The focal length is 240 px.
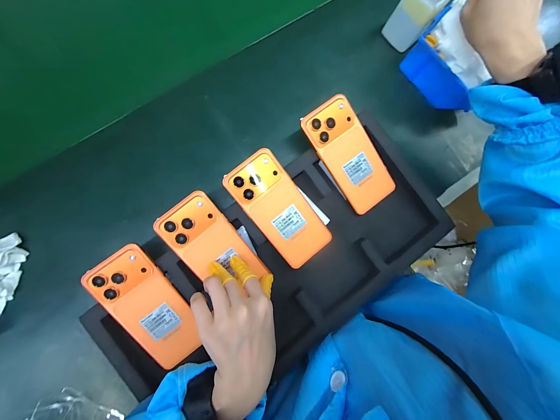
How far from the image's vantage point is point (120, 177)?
34.7 cm

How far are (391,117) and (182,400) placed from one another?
49.2 cm

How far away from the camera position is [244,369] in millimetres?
227

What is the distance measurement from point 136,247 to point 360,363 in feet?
0.953

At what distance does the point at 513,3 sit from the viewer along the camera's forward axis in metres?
0.244

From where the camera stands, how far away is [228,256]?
12.65 inches

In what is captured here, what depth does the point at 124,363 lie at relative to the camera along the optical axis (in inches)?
11.79

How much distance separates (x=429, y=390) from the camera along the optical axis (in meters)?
0.200

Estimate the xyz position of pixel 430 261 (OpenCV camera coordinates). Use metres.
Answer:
(0.491, 0.169, 0.781)

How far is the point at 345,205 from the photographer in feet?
1.172

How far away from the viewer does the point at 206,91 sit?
364mm

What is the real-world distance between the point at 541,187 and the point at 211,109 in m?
0.424

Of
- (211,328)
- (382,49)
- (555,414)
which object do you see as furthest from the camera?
(382,49)

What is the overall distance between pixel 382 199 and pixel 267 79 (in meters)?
0.258

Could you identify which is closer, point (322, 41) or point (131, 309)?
point (131, 309)

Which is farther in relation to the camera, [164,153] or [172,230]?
[164,153]

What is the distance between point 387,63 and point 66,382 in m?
0.672

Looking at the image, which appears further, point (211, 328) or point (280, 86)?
point (280, 86)

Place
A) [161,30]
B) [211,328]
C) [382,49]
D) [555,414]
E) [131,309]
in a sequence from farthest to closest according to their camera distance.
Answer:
[161,30] → [382,49] → [131,309] → [211,328] → [555,414]

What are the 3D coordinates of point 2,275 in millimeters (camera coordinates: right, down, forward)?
(-363, 86, 313)

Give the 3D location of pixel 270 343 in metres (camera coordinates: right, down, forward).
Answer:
(-0.010, 0.138, 0.247)

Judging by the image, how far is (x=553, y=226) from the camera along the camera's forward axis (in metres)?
0.244

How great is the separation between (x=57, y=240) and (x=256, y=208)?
0.901 feet
